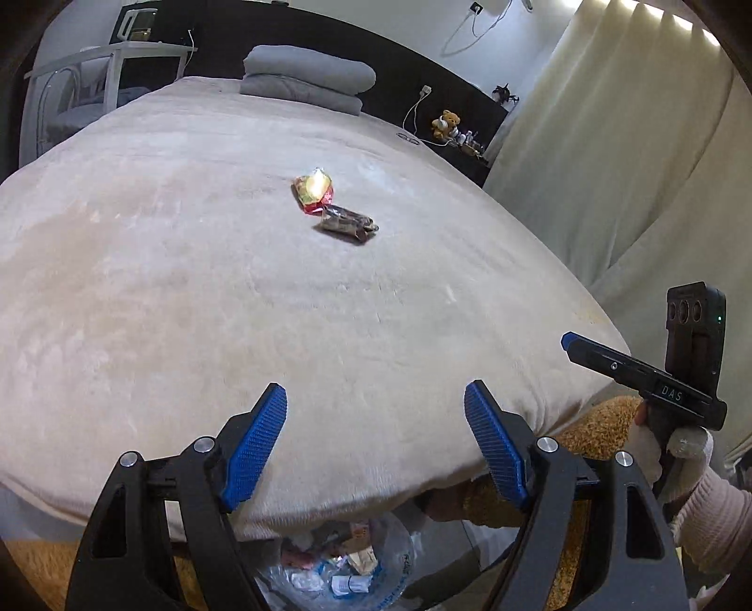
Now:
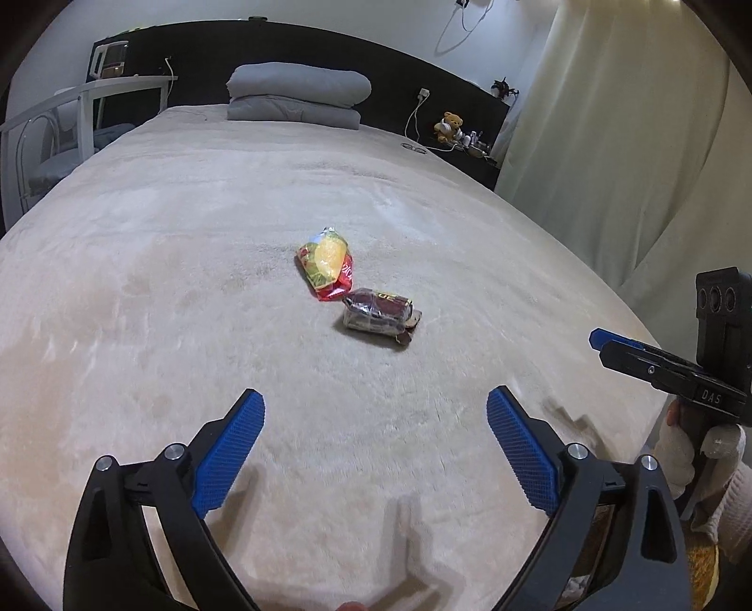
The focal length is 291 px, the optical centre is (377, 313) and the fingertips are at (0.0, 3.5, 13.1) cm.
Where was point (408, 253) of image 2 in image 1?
[377, 198]
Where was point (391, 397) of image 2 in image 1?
[346, 268]
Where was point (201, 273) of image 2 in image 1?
[222, 184]
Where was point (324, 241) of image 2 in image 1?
[314, 175]
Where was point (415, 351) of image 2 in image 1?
[369, 248]
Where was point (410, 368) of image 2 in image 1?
[363, 255]
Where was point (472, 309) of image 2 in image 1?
[422, 239]
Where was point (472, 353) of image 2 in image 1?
[415, 260]
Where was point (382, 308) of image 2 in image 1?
[348, 214]
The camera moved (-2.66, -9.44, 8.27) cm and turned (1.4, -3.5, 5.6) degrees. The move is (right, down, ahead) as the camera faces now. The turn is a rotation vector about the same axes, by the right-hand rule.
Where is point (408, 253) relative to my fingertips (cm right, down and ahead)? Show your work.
In image 1: (377, 198)
Lens distortion: too large to triangulate
Depth by eye ≈ 34.4 cm
Right of the camera = (x - centre x) · depth / focal length = (408 - 377) · 34.4 / 291 = 3.7 cm
Down from the camera = (y - centre y) · depth / focal length = (253 - 313) · 34.4 / 291 = -7.1 cm
Offset = (right, down, depth) - fingertips = (3.7, -7.1, 34.4) - (0.0, 3.5, 13.1) = (3.7, -10.6, 21.3) cm
Between the fingers? no
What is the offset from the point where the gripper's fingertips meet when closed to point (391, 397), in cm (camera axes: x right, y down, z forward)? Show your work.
In image 1: (346, 268)
Lens distortion: small
Without the rotation = (346, 268) rotated by (-1.4, 3.5, -5.6) degrees = (360, 278)
Shift in y = 278 - 397 = -119 px
Pixels from centre = 278 - 313 = -35 px
Depth = (focal length · move down - pixels from centre · move ahead) / shift = (291 · (-9.44) - (-35) · 8.27) / (-119) = (-2747.04 - (-289.45)) / (-119) = -2457.59 / (-119) = 20.7 cm
Right of the camera = (x - centre x) · depth / focal length = (391 - 377) · 20.7 / 291 = 1.0 cm
Down from the camera = (y - centre y) · depth / focal length = (397 - 313) · 20.7 / 291 = 6.0 cm
Offset = (right, down, depth) - fingertips = (1.0, 6.0, 20.7) - (0.0, 3.5, 13.1) = (1.0, 2.5, 7.6) cm
Between the fingers? no
